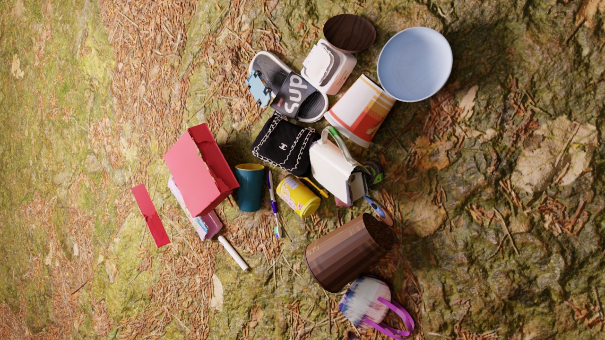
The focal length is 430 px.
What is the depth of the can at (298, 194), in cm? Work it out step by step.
Edge pixels: (281, 181), (315, 211)
Physical size ≈ 11.6 cm
Size in pixels = √((315 - 281)² + (211 - 181)²) = 45 px
Depth = focal length × physical size / size in pixels = 430 × 11.6 / 45 = 110.8 cm
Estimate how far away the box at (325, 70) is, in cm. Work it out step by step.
Edge pixels: (347, 53), (322, 93)
Physical size ≈ 10.9 cm
Size in pixels = √((347 - 322)² + (93 - 53)²) = 47 px
Depth = focal length × physical size / size in pixels = 430 × 10.9 / 47 = 99.7 cm
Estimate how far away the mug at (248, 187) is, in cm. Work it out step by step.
Edge pixels: (249, 163), (253, 211)
Physical size ≈ 13.3 cm
Size in pixels = √((253 - 249)² + (211 - 163)²) = 48 px
Depth = focal length × physical size / size in pixels = 430 × 13.3 / 48 = 119.1 cm
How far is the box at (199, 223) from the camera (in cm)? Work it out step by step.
Edge pixels: (170, 176), (211, 238)
Physical size ≈ 22.7 cm
Size in pixels = √((211 - 170)² + (238 - 176)²) = 74 px
Depth = focal length × physical size / size in pixels = 430 × 22.7 / 74 = 131.9 cm
